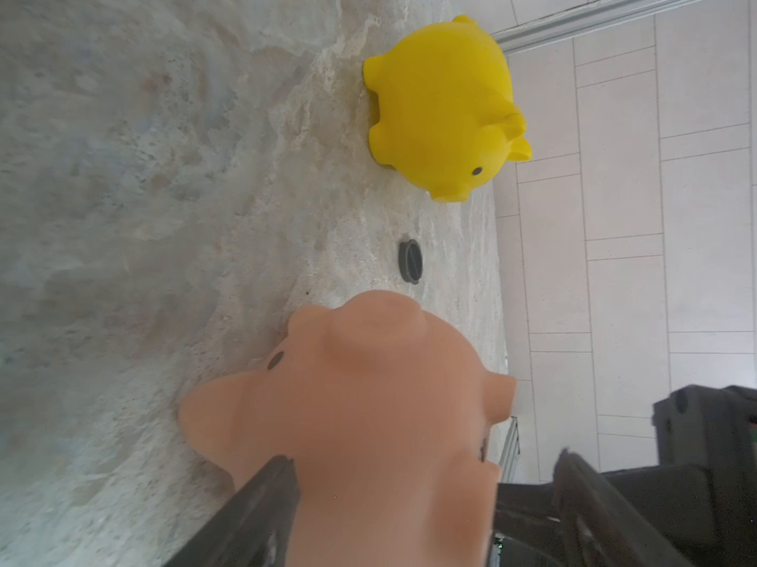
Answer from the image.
<question>Is the target, the yellow piggy bank, left or right of where the fingers are?</question>
<answer>Right.</answer>
<question>Based on the wrist camera, what up or down move of the end effector aligns it with the yellow piggy bank?</question>
<answer>It's 2.1 inches up.</answer>
<question>The yellow piggy bank — how far ahead of the fingertips along the approach axis?</question>
<answer>Something like 7.4 inches.</answer>
